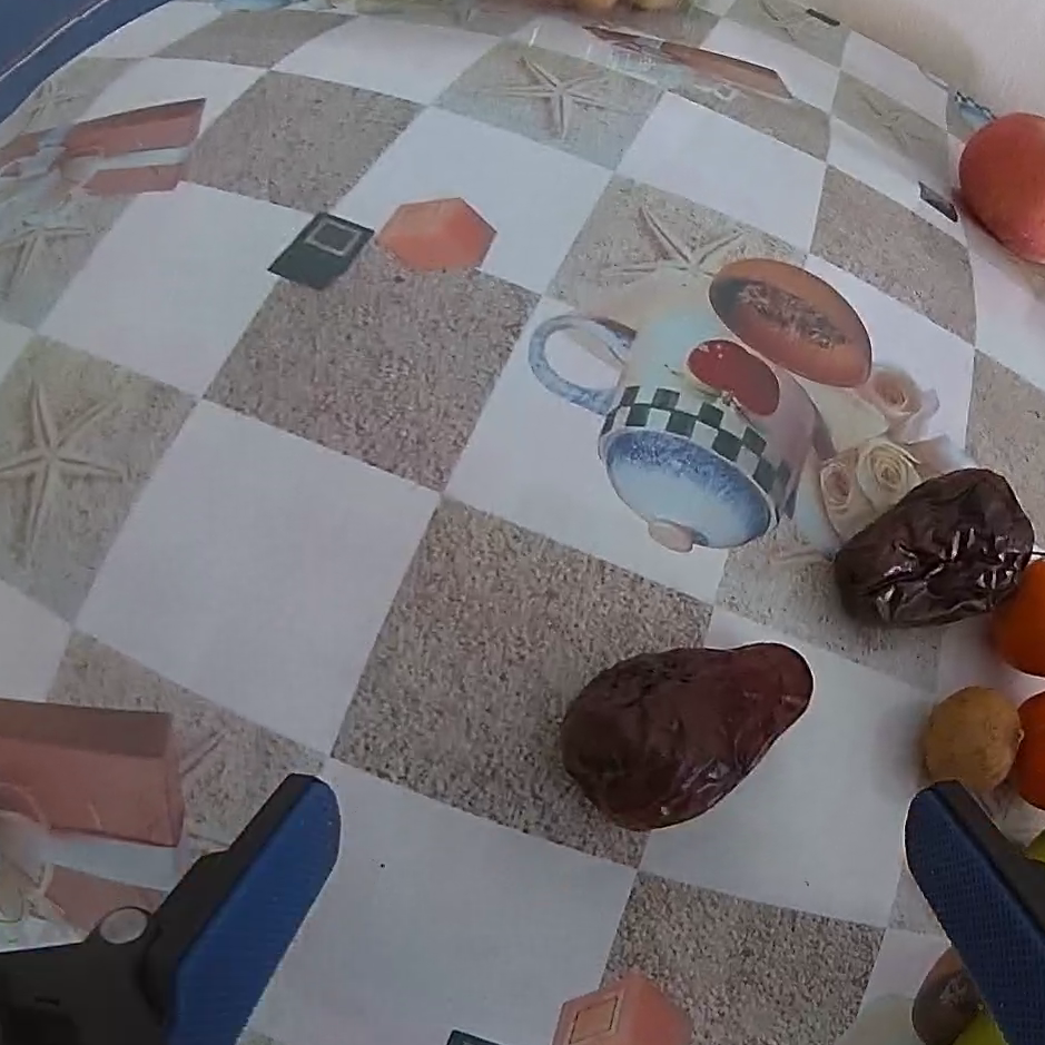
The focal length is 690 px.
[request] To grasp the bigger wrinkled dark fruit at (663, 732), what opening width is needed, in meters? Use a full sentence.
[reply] The width of the bigger wrinkled dark fruit at (663, 732) is 0.031 m.
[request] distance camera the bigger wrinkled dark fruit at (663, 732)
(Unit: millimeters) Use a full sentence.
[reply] Relative to the camera, the bigger wrinkled dark fruit at (663, 732) sits at a depth of 113 mm.
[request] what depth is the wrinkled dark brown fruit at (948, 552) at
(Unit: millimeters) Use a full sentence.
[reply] Along the camera's viewing axis, the wrinkled dark brown fruit at (948, 552) is 153 mm out.
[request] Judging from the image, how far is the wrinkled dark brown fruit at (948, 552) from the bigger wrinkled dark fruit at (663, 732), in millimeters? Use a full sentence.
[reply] Taking depth into account, the wrinkled dark brown fruit at (948, 552) and the bigger wrinkled dark fruit at (663, 732) are 89 mm apart.
